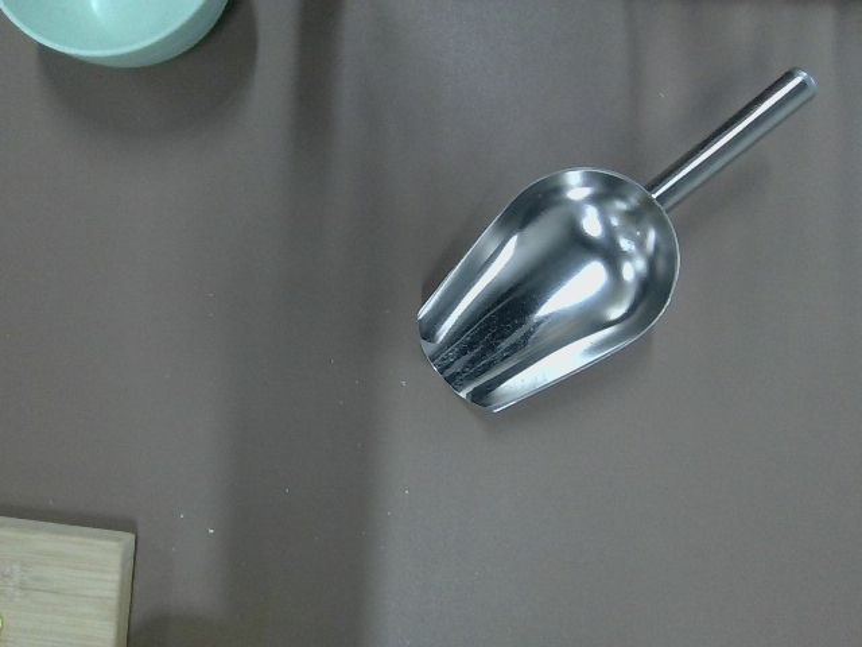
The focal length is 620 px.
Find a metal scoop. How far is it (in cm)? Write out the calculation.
Location: (570, 275)
Endpoints: (569, 170), (675, 276)
Size in the image = sqrt((675 - 569)^2 + (276 - 170)^2) = 150 px
Real size: about 7.8 cm
Depth = focal length * real size / size in the image = 620 * 7.8 / 150 = 32.2 cm
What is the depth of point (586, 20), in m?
0.368
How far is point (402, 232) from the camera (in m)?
0.369
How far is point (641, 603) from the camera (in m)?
0.357
